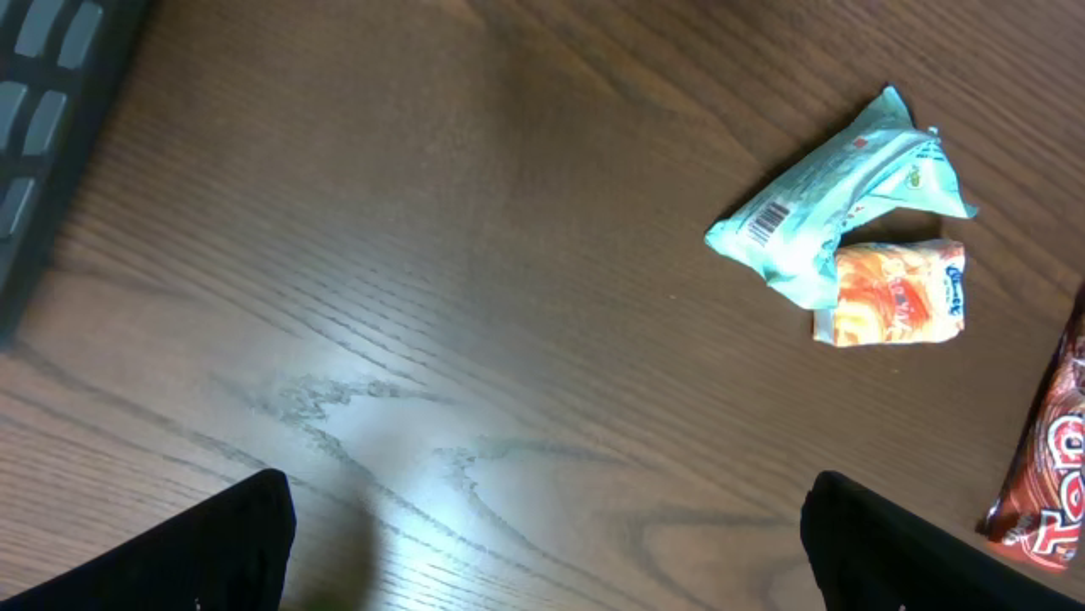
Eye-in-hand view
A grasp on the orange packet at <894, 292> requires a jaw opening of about 7 centimetres.
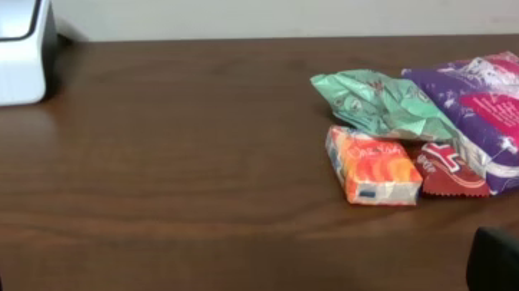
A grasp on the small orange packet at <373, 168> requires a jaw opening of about 7 centimetres.
